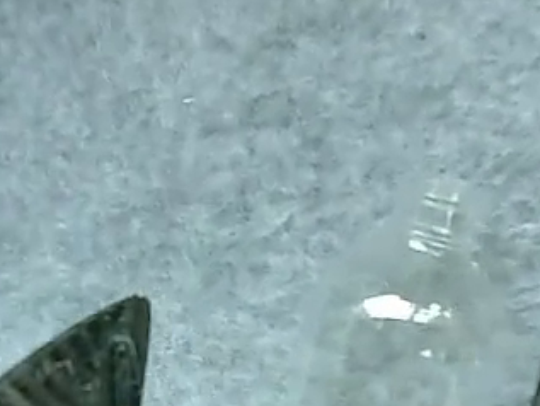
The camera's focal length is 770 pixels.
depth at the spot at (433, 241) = 182 millimeters.
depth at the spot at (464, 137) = 177 millimeters.
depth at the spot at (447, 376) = 185 millimeters.
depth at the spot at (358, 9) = 183 millimeters.
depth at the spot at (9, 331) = 237 millimeters.
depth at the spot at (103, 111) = 214 millimeters.
